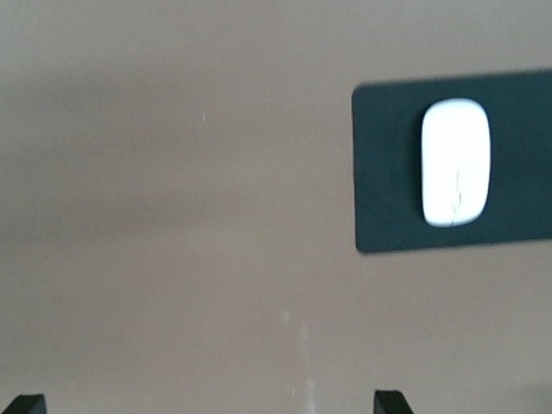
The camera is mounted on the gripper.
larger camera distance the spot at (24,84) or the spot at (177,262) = spot at (177,262)
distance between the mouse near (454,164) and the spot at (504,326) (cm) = 19
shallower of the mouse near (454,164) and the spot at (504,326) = mouse near (454,164)
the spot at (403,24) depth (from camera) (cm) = 46
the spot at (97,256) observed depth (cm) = 52
